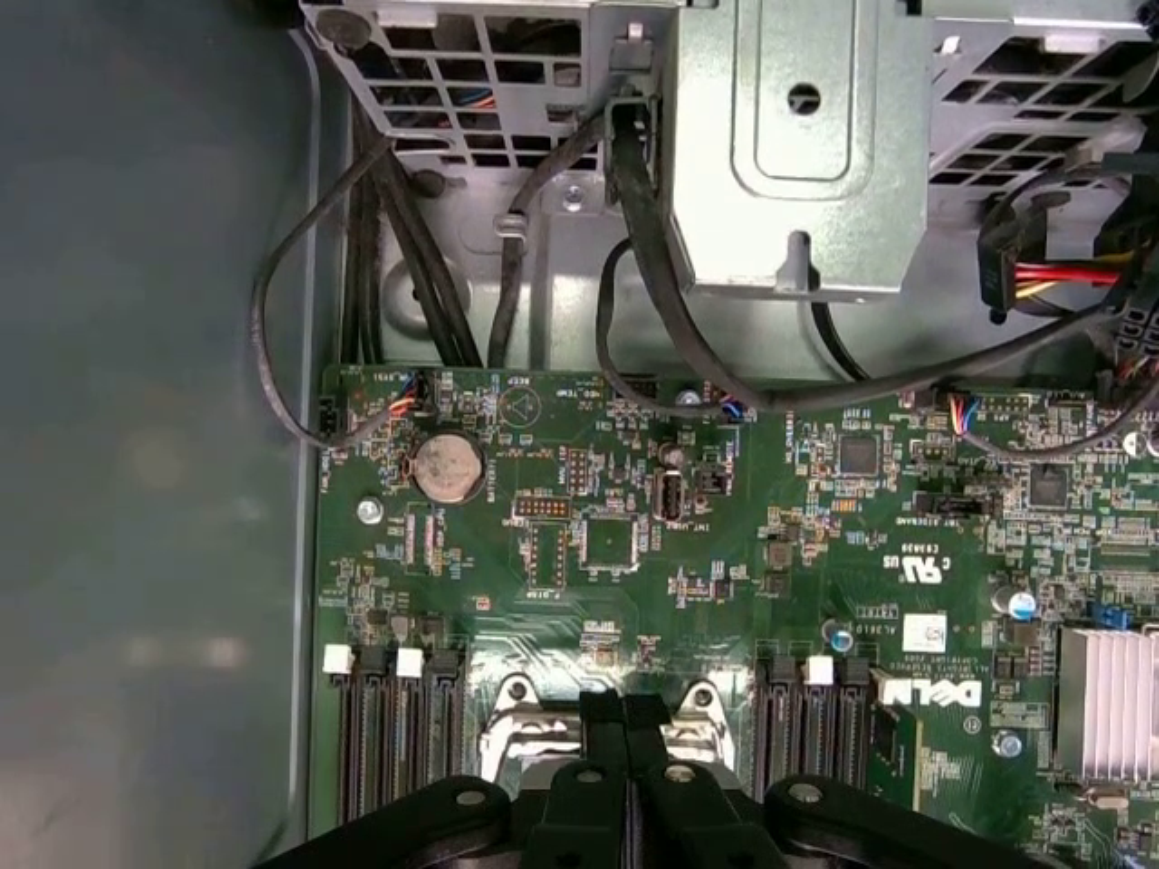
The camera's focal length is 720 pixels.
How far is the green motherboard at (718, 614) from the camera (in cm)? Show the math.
Actual size ~ 24.7 cm
Opposite edges: (318, 598), (1144, 632)
Size in pixels = sqrt((1144 - 318)**2 + (632 - 598)**2) = 827 px
Depth = focal length * actual size / size in pixels = 720 * 24.7 / 827 = 21.5 cm
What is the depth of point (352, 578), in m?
0.216
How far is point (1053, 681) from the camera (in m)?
0.215
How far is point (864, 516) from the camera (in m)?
0.215
